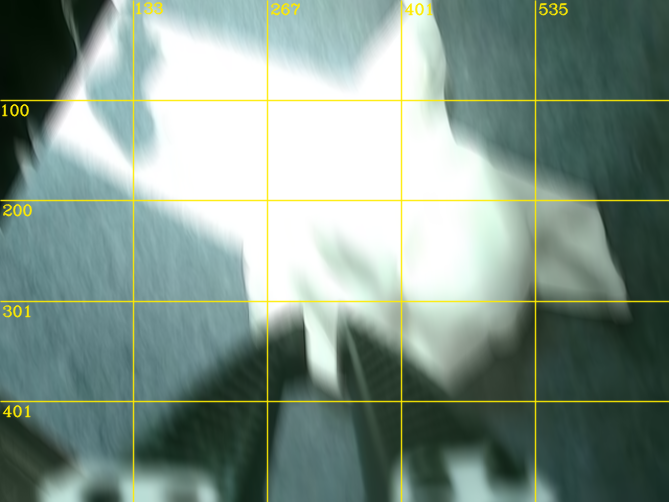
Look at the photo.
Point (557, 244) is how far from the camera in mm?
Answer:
About 249 mm
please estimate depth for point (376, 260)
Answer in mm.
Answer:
About 217 mm
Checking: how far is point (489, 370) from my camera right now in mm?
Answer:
About 260 mm
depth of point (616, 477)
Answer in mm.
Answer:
About 236 mm
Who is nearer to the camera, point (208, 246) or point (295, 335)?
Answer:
Point (295, 335)
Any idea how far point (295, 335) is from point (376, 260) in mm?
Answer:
About 100 mm
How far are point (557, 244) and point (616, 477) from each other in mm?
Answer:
About 120 mm
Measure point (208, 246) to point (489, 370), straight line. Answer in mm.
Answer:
About 193 mm
